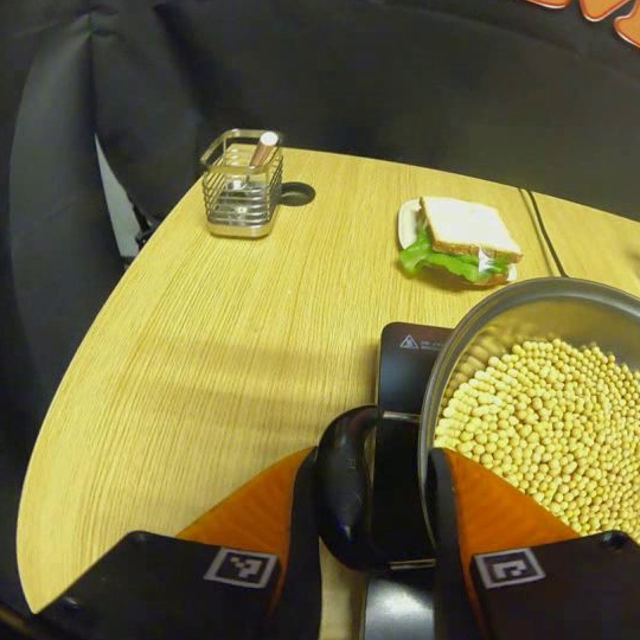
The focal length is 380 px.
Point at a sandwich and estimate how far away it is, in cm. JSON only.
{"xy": [455, 238], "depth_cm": 39.2}
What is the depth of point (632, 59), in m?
0.41
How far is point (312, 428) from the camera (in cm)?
26.1
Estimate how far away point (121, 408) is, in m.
0.23
